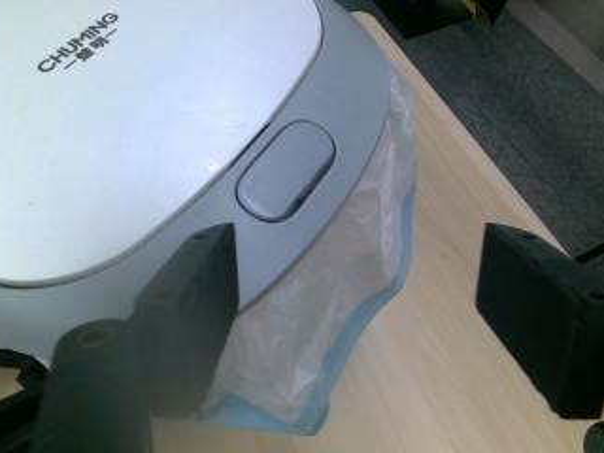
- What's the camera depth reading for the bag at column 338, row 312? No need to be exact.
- 0.18 m
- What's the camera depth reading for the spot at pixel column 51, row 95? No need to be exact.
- 0.15 m
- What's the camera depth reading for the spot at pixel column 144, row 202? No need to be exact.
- 0.13 m
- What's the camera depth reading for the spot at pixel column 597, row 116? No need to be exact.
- 1.30 m
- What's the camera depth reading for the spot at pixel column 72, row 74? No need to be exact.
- 0.15 m
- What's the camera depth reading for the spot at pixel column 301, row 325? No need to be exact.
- 0.16 m
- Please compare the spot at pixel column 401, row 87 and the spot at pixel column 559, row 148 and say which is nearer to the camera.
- the spot at pixel column 401, row 87
